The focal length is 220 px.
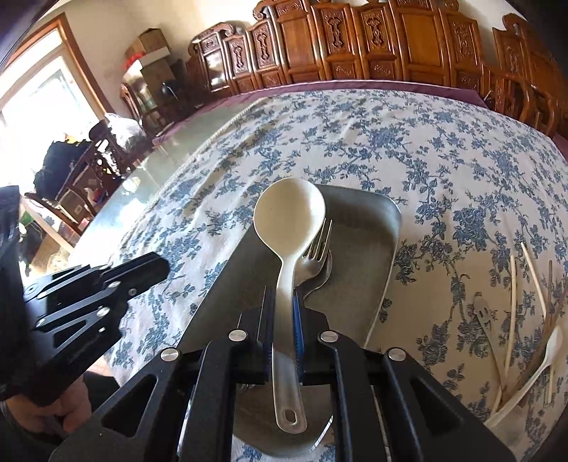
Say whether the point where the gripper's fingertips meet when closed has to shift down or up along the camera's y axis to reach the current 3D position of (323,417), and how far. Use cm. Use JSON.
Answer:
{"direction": "down", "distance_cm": 10.1}

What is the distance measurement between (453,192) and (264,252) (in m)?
0.243

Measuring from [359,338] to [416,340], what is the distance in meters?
0.050

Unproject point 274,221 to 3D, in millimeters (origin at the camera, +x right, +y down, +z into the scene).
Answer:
(-6, -13, 162)

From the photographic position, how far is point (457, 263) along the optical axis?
0.533 ft

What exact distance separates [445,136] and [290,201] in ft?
1.110

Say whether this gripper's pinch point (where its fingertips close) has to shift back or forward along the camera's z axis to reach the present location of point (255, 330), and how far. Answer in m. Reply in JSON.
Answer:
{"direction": "back", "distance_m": 0.045}

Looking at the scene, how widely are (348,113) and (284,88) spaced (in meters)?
0.902

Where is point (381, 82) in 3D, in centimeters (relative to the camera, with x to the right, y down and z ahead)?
(49.0, -77.7, 79.2)

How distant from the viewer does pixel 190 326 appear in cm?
15.0

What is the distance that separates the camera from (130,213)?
43.3 cm

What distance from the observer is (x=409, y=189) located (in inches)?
9.13

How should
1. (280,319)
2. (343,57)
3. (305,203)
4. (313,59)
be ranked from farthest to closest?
(313,59) → (343,57) → (305,203) → (280,319)

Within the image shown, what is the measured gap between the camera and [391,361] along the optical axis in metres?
0.062

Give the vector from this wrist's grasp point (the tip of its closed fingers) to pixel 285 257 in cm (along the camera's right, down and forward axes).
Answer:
(0.1, -2.5, 1.4)

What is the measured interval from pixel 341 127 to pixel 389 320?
1.132 ft

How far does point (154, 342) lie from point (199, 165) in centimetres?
37.1

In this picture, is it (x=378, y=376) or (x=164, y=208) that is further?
(x=164, y=208)

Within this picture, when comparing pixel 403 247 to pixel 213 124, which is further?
pixel 213 124

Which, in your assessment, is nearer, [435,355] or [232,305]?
[435,355]

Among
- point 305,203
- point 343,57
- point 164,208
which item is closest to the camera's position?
point 305,203

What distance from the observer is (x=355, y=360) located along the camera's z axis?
64 millimetres

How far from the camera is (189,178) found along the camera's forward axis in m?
0.414

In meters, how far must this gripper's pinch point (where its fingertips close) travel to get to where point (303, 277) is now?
0.064

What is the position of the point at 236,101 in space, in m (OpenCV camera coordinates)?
(-0.296, -0.891, 1.181)

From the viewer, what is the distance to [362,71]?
2.857 feet

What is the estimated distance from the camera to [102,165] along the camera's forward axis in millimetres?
903
